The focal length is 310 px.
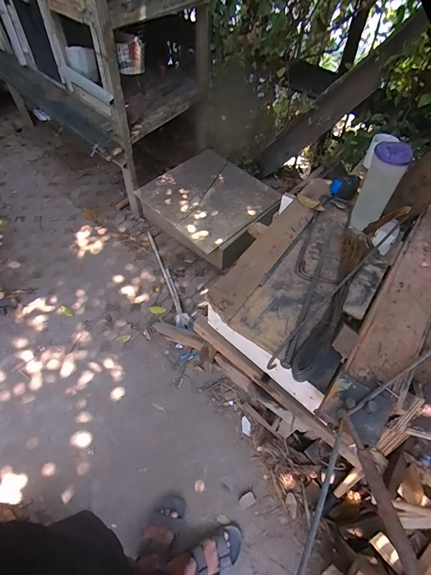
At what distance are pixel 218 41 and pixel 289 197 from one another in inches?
38.54

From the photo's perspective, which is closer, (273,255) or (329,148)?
(273,255)

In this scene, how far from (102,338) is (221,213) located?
859 millimetres

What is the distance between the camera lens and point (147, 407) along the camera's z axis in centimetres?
131.4

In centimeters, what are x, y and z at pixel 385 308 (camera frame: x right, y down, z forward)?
(36.9, 4.6, 67.2)

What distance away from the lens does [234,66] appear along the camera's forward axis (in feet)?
4.594

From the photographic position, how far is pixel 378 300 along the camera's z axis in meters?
0.695

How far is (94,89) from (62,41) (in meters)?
0.241

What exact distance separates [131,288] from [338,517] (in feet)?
4.155

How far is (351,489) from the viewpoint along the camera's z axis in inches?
39.68

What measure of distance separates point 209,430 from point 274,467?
0.285 metres

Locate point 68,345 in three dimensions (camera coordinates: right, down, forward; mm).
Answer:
(-689, 271, 1452)

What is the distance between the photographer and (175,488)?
1.149 meters

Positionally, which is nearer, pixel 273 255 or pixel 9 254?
pixel 273 255

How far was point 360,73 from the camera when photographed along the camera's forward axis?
1.294 m

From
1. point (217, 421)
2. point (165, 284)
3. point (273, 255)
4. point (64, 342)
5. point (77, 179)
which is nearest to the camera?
point (273, 255)

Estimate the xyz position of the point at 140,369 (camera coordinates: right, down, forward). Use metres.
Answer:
(-0.339, 0.369, 1.404)

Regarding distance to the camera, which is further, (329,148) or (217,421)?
(329,148)

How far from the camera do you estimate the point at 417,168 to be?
2.488 feet

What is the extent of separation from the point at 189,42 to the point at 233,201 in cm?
121.7

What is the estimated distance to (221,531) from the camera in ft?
3.513

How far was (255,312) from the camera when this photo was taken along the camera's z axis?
708 millimetres

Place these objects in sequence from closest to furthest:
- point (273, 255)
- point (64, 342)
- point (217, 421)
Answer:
point (273, 255), point (217, 421), point (64, 342)
